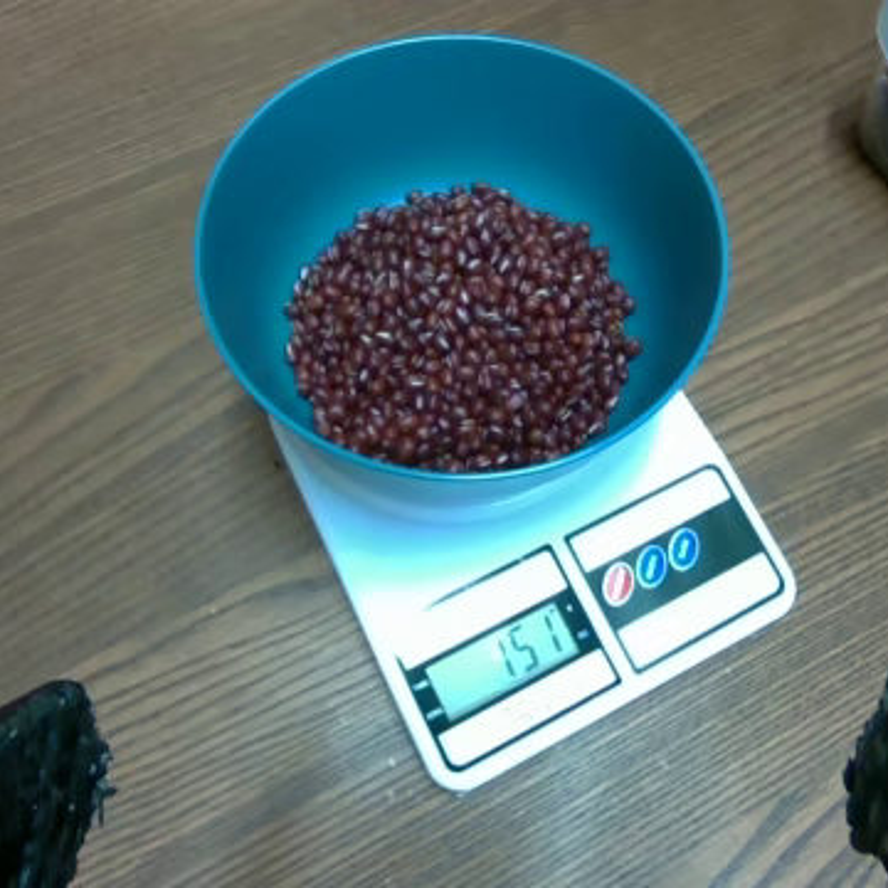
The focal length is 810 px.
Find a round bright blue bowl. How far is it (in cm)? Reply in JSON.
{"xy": [455, 109], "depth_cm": 30.2}
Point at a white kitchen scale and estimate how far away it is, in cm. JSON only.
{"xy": [548, 600], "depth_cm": 29.2}
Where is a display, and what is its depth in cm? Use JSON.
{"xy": [531, 645], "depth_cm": 28.7}
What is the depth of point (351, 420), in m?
0.28
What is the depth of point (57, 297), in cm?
35.4
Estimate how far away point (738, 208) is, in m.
0.39
